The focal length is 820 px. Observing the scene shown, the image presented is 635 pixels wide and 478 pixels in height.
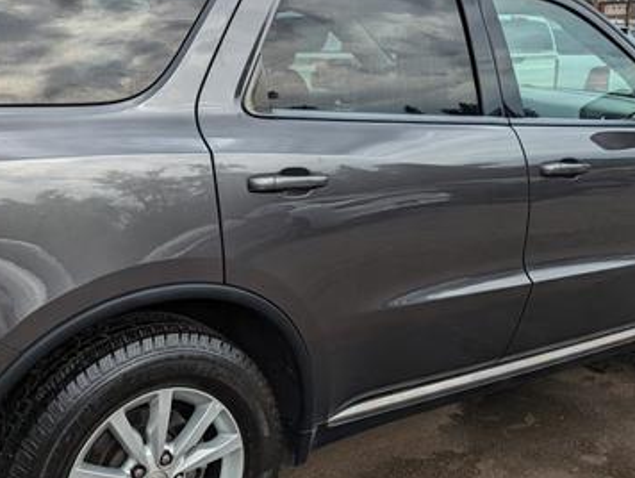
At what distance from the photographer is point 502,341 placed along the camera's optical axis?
2.88 m

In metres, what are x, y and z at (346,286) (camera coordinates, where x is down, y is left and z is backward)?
(0.13, -0.08, -2.32)

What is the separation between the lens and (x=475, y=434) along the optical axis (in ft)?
11.1

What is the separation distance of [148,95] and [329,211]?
22.9 inches

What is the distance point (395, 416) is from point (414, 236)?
0.61 metres

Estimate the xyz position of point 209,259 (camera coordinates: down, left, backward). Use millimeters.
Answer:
(51, 267, -2001)

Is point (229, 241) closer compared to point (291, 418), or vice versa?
point (229, 241)

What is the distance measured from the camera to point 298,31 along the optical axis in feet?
7.63

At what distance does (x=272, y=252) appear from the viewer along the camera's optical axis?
2117 mm

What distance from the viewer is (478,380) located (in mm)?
2847

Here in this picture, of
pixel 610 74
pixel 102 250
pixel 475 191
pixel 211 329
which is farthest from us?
pixel 610 74

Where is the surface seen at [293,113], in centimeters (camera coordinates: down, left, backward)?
(-35, 7, -225)

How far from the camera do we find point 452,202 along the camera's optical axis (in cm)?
254

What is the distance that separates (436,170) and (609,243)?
3.13ft

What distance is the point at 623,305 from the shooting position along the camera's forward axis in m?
3.29

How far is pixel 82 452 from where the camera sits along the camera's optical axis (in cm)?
191

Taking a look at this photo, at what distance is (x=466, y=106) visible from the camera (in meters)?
2.72

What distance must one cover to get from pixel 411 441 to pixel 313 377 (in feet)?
3.62

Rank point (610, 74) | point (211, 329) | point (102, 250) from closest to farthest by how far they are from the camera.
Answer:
point (102, 250)
point (211, 329)
point (610, 74)

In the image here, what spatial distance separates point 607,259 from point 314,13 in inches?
58.6

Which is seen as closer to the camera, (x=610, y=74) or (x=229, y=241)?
(x=229, y=241)

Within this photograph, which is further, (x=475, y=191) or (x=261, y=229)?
(x=475, y=191)

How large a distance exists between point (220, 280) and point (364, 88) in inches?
32.3
